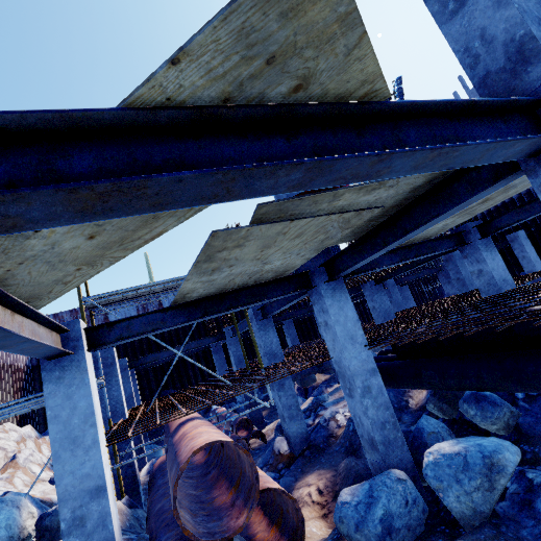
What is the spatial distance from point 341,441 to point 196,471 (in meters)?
4.10

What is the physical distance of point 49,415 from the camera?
507cm

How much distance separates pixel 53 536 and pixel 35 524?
0.45 m

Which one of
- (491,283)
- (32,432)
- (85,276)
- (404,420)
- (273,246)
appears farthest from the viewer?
(32,432)

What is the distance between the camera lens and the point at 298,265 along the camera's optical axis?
249 inches

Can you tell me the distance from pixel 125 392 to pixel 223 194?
48.5 feet

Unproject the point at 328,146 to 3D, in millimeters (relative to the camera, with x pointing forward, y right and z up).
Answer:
(1958, 354, 755)

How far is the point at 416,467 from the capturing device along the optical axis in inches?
264

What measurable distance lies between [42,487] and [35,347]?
1316cm

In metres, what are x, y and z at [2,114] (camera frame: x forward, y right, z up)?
(1.28, -1.06, 0.62)

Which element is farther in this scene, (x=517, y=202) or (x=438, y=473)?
(x=517, y=202)

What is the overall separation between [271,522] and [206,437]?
9.32ft

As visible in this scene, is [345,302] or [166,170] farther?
[345,302]

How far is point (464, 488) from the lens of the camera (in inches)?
201

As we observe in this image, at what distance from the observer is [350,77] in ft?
5.63

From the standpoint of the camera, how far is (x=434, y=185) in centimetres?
409

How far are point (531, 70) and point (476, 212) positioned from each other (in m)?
4.83

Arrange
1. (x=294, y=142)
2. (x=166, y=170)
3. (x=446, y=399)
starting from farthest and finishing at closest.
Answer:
(x=446, y=399) > (x=294, y=142) > (x=166, y=170)

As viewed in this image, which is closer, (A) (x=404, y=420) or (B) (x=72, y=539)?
(B) (x=72, y=539)

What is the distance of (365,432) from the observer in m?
6.74

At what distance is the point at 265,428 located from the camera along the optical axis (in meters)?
15.4

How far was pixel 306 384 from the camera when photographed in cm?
1960

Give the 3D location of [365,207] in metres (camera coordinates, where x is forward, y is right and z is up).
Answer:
(4.33, 1.25, 0.84)
